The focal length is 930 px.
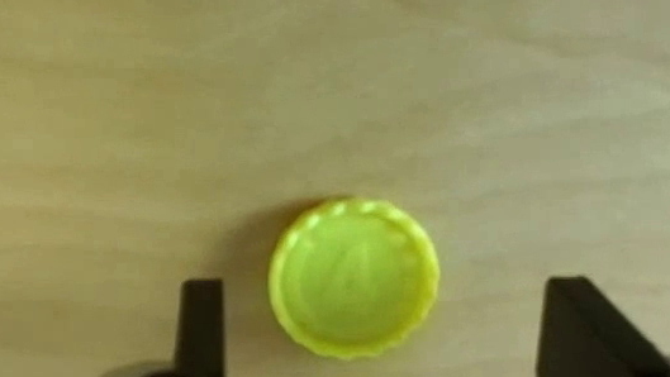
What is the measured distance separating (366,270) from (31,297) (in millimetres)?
63

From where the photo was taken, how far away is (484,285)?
0.181 m

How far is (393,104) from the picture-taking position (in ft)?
0.551

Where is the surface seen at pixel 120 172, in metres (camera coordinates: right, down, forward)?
(-0.039, -0.003, 0.165)

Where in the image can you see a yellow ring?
(353, 278)

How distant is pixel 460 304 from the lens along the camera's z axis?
182mm

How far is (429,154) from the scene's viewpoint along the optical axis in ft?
0.563

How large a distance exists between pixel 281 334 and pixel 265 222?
0.92 inches

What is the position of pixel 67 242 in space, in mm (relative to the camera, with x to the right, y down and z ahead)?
(-50, 10, 168)

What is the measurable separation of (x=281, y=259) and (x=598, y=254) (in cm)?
6.1

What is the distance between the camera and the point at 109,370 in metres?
0.177

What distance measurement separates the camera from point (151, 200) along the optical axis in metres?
0.168

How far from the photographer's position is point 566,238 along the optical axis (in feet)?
0.591

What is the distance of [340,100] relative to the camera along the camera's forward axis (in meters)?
0.167

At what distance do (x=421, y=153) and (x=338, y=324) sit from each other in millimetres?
35

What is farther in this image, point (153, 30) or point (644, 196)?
point (644, 196)
